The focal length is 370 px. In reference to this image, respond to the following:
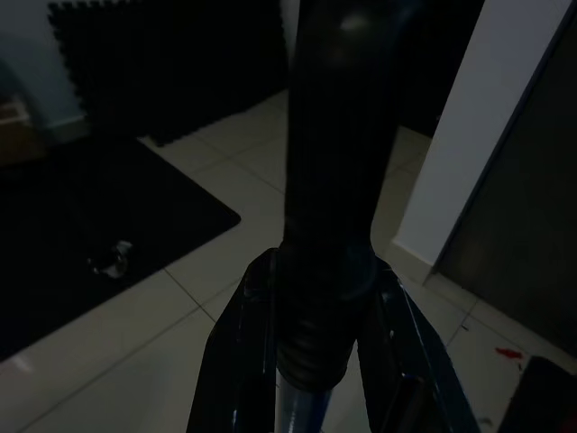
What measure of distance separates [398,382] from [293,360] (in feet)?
0.124

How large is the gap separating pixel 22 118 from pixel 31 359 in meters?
0.720

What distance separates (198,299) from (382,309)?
0.977 m

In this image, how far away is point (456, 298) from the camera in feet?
3.389

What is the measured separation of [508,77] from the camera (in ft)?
2.324

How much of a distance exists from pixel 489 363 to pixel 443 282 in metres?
0.254

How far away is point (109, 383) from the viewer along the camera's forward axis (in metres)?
0.817

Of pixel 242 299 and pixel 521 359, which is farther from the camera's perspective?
pixel 521 359

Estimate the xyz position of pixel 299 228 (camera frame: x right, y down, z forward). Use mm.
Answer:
(2, 3, 72)

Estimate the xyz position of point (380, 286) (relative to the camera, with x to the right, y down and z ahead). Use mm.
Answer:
(20, 16, 80)

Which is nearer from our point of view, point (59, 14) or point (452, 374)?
point (452, 374)

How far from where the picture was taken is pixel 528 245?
2.839ft

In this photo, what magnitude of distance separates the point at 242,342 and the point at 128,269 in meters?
1.086

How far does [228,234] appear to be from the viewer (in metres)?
1.185

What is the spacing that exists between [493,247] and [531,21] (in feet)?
1.736

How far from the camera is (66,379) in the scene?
818 millimetres

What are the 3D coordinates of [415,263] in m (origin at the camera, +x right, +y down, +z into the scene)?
(0.361, 0.142, 1.045)

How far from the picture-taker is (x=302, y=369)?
0.321ft

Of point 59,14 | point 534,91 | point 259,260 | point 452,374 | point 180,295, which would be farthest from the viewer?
point 59,14

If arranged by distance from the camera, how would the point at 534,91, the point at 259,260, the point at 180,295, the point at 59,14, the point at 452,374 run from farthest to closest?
1. the point at 59,14
2. the point at 180,295
3. the point at 534,91
4. the point at 259,260
5. the point at 452,374

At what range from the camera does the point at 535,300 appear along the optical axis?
2.999 ft

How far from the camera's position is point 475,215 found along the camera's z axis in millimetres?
928

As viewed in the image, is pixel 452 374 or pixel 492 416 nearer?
pixel 452 374
